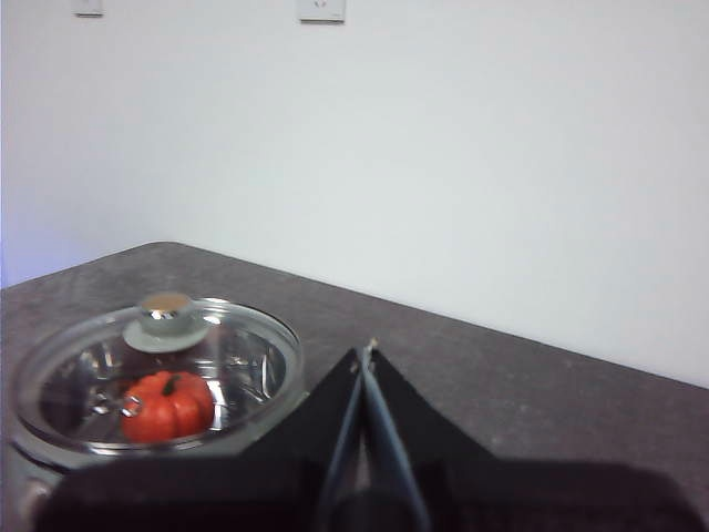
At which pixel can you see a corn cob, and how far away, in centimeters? I don't see a corn cob.
Can you tell how far the point at <543, 364> is from the camera? Reply in plain English. Looks like 74.8 centimetres.
how far away is the point at <285, 430> from the point at <433, 43>
Reply in plain English. Just about 76.2 centimetres.
Between the small orange-red ribbed pumpkin at <166, 406> and the point at <271, 131>, what's the distance? Reply in plain English. It comes to 60.3 centimetres.
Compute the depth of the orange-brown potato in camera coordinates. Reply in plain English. There isn't an orange-brown potato in this view.
